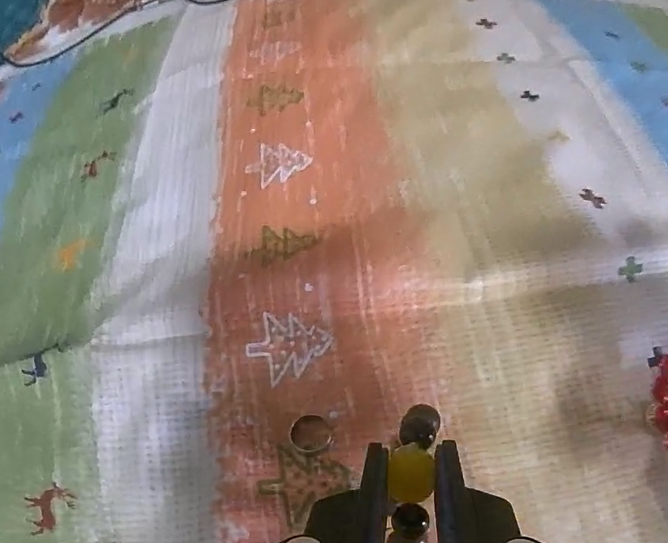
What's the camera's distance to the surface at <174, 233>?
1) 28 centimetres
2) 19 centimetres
1)
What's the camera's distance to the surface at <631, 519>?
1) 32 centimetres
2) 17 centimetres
2)
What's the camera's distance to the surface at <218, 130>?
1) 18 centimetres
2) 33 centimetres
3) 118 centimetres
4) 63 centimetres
2)
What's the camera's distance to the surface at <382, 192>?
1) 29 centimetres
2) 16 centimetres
1)
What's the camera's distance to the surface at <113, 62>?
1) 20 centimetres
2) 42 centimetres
2)
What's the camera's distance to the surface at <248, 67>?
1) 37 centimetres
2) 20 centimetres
1)
